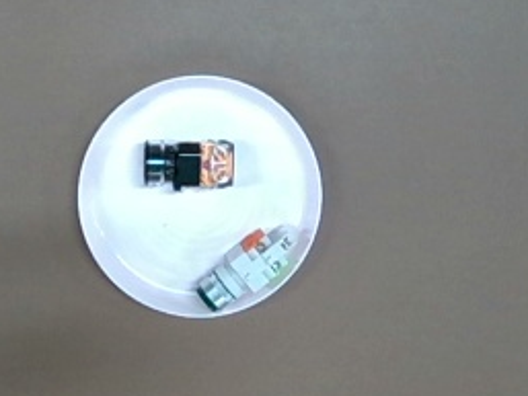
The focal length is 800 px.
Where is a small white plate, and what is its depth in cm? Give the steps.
Position in the image: (155, 241)
Edges: (79, 196), (321, 196)
Size in pixels = 321 - 79 = 242 px
True size ≈ 18.5 cm
Distance from the camera = focal length × true size / size in pixels = 800 × 18.5 / 242 = 61.2 cm
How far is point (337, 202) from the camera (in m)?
0.617
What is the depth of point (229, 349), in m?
0.630
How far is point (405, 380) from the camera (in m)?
0.634
